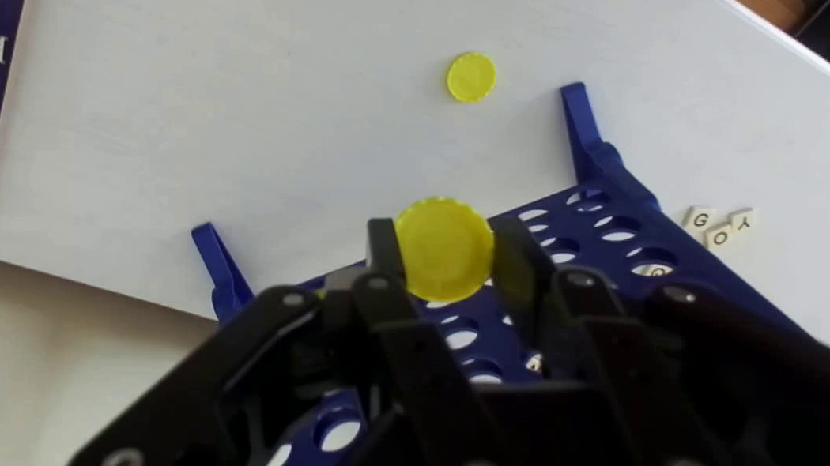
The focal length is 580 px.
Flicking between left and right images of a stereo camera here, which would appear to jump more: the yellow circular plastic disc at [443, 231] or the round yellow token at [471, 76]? The yellow circular plastic disc
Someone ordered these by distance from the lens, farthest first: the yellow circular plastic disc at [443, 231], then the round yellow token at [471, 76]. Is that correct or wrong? Wrong
